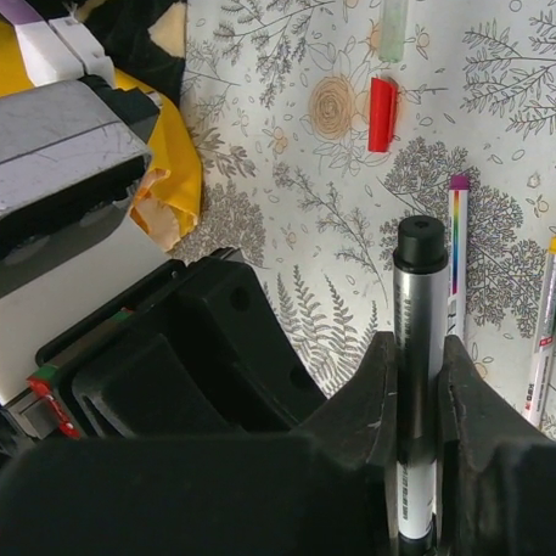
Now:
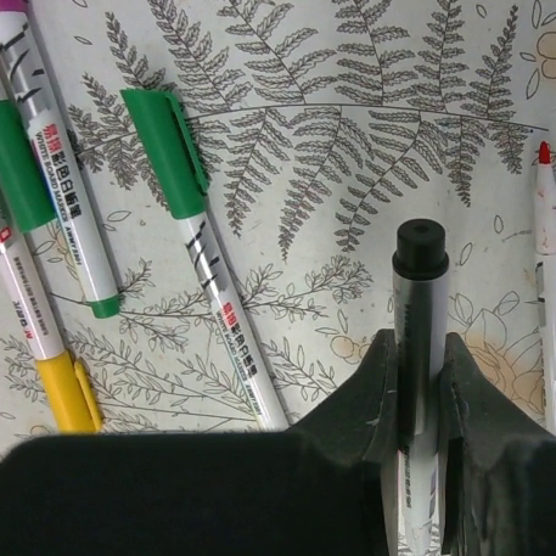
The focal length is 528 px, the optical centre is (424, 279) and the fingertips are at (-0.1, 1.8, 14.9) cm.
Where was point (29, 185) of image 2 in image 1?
out of view
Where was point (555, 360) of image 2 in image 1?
out of view
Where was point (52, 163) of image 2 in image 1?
out of view
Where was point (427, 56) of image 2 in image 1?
out of view
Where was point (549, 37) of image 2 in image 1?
out of view
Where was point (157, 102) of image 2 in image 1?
out of view
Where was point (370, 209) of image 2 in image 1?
out of view
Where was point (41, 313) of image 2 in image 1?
[541, 396]
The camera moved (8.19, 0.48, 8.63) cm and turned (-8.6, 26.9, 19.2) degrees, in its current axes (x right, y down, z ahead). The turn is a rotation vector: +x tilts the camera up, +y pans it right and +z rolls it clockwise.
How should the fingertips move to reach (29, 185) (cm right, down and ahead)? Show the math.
Same point in image 1: out of view, so can't triangulate
Depth ≈ 17.2 cm
Right of the camera ≈ -13.1 cm
Down from the camera ≈ -3.1 cm
From the fingertips = (right, down, depth) − fingertips = (-13.1, -3.1, 17.2) − (-0.1, 1.8, 14.9) = (-13.0, -4.9, 2.3) cm
Would the fingertips close on that exact spot? no
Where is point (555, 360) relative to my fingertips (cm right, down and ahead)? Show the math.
Same point in image 1: out of view, so can't triangulate
Depth ≈ 18.7 cm
Right of the camera = (x − centre x) × depth ÷ focal length = (555 − 424) × 18.7 ÷ 528 = 4.6 cm
Down from the camera = (y − centre y) × depth ÷ focal length = (360 − 279) × 18.7 ÷ 528 = 2.9 cm
From the fingertips = (right, down, depth) − fingertips = (4.6, 2.9, 18.7) − (-0.1, 1.8, 14.9) = (4.7, 1.1, 3.8) cm
Would the fingertips close on that exact spot? no
